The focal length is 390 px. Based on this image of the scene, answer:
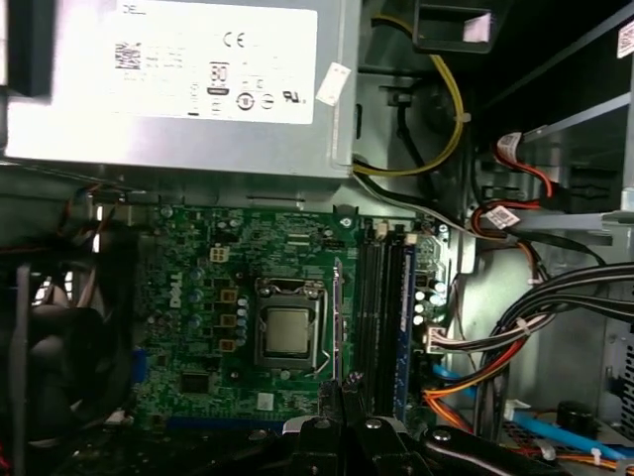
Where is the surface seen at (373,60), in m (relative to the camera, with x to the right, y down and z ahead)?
(0.041, -0.129, 0.276)

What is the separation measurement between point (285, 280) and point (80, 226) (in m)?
0.14

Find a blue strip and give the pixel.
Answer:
[401, 326]

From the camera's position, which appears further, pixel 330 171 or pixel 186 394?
pixel 186 394

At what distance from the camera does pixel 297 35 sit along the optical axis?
0.478 ft

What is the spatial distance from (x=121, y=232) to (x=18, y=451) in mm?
136

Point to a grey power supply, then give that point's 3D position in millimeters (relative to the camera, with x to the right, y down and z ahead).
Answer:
[178,88], at (-51, -58, 146)

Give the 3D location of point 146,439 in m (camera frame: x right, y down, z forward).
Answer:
(-0.115, 0.134, 0.265)

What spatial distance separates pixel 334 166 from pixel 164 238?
0.18 metres

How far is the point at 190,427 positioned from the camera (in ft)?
0.93

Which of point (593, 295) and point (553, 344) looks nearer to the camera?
point (593, 295)

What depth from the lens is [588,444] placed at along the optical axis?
25.0 centimetres

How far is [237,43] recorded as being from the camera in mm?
145

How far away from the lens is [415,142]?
300 mm

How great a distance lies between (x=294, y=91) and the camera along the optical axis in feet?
0.48

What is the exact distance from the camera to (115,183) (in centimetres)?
23.0

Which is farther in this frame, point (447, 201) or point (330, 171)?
point (447, 201)

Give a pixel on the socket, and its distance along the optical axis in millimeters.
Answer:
[287, 332], 288 millimeters

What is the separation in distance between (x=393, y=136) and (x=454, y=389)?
0.18 metres

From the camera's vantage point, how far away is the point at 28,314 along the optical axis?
147 mm
